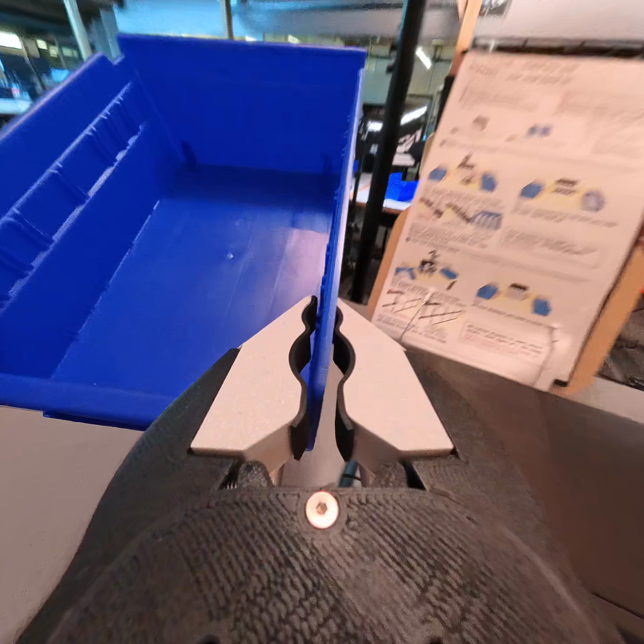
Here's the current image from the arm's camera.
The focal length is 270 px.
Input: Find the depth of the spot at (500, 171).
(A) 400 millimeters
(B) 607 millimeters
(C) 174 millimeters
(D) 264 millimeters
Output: A
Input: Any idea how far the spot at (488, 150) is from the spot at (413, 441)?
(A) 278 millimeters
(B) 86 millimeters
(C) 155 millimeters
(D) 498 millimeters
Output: D
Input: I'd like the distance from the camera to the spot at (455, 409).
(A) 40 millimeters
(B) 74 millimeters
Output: B
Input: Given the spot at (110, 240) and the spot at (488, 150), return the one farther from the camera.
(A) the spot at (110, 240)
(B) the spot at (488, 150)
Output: B
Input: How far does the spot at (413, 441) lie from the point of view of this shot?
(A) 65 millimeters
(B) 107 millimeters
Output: A
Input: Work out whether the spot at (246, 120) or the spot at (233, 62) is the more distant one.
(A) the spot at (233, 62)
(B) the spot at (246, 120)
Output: B
